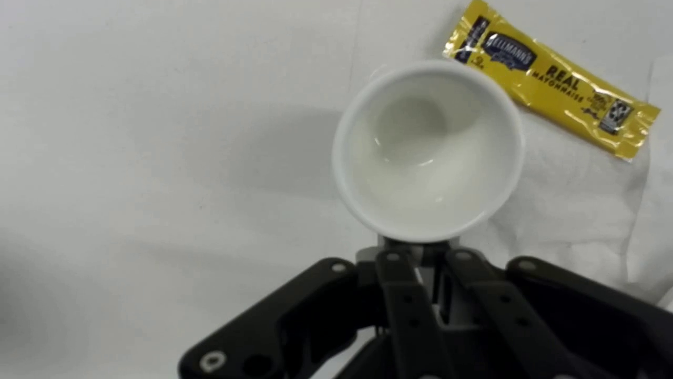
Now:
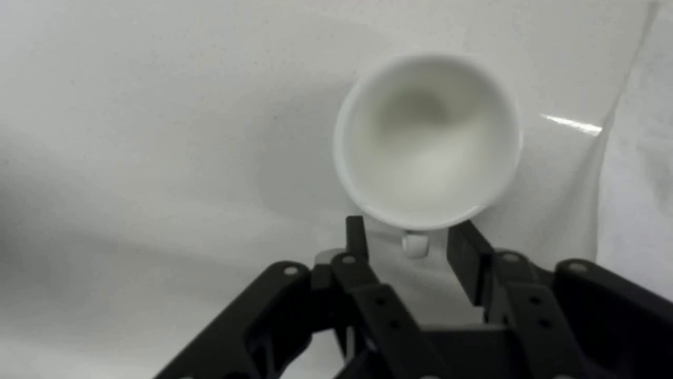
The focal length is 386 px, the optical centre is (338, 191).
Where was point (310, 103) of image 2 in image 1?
[226, 194]
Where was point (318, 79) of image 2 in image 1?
[230, 177]
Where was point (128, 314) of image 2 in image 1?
[101, 361]
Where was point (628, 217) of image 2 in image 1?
hidden
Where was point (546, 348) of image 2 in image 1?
on the gripper
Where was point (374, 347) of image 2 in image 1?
on the gripper
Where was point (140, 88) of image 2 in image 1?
[94, 187]
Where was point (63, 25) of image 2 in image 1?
[31, 144]
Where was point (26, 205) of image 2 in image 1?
[12, 278]
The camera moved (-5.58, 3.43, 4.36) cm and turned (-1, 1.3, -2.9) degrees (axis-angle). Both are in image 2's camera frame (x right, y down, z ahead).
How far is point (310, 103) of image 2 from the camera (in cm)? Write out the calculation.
Same point in image 1: (226, 194)
Lens distortion: small
Corrected for the turn = (226, 194) rotated by (1, -1.3, 2.9) degrees = (217, 181)
Shift in x = 217 - 310 = -93 px
Pixels from centre = 217 - 338 = -121 px
Depth = (focal length * move right - pixels from centre * move ahead) / shift = (386 * (-5.58) - (-121) * 4.36) / (-93) = (-2153.88 - (-527.56)) / (-93) = -1626.32 / (-93) = 17.5 cm
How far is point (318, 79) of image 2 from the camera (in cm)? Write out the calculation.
Same point in image 1: (230, 177)
Lens distortion: small
Corrected for the turn = (230, 177) rotated by (1, -1.3, 2.9) degrees = (221, 164)
Shift in x = 221 - 318 = -97 px
Pixels from centre = 221 - 338 = -117 px
Depth = (focal length * move right - pixels from centre * move ahead) / shift = (386 * (-5.58) - (-117) * 4.36) / (-97) = (-2153.88 - (-510.12)) / (-97) = -1643.76 / (-97) = 16.9 cm
